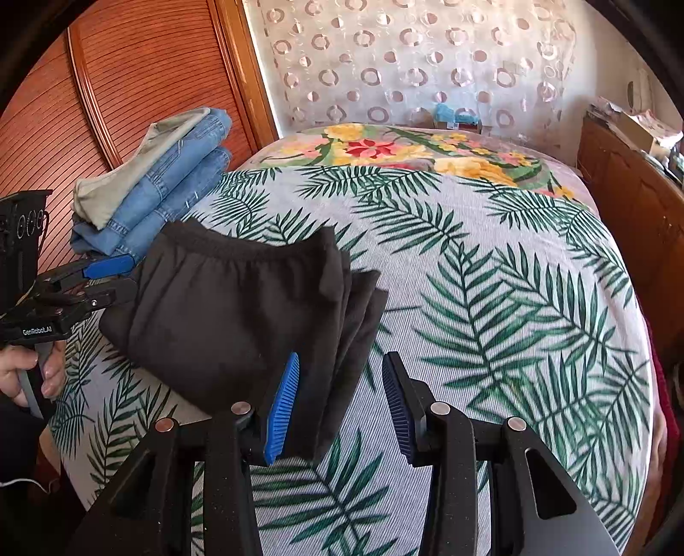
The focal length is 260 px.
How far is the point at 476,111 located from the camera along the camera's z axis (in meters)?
1.295

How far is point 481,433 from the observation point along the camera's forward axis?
0.065 metres

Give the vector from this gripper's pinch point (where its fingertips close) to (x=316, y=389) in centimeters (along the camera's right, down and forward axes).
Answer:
(-1.3, 1.2, 0.2)

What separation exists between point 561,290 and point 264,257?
22.2 cm

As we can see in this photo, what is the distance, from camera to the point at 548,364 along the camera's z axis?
0.388ft

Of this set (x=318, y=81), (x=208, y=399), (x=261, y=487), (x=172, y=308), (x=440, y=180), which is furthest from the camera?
(x=318, y=81)

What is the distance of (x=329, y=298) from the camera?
0.526ft

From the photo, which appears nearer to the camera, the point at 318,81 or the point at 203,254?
the point at 203,254

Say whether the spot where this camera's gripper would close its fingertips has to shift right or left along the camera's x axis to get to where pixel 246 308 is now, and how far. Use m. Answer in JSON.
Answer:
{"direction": "left", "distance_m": 0.063}

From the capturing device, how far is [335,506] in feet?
0.324

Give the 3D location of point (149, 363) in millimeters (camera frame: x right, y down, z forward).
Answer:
(-134, 48, 148)

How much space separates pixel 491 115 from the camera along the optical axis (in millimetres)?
1260

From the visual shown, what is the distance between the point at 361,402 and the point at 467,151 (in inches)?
42.58

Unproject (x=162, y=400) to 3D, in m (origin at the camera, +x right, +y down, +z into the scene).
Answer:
(-0.128, 0.076, 0.150)

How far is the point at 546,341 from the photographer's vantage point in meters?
0.127

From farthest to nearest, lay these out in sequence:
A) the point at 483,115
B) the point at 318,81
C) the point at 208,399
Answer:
the point at 318,81
the point at 483,115
the point at 208,399

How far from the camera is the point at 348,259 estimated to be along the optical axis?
0.185 m

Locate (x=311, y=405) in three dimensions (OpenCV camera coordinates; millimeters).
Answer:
(-15, 56, 128)

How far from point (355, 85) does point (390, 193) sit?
6.071 feet

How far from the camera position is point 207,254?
0.649 feet

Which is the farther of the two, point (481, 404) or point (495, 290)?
point (495, 290)

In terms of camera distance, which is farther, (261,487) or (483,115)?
(483,115)

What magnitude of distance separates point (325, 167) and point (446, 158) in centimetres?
75.4

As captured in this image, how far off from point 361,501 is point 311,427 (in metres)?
0.046

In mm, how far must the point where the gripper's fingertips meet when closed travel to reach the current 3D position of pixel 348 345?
20

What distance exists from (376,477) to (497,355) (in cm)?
9.3

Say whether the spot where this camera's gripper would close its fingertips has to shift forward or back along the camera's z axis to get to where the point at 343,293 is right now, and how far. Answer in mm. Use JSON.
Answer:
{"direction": "forward", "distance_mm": 35}
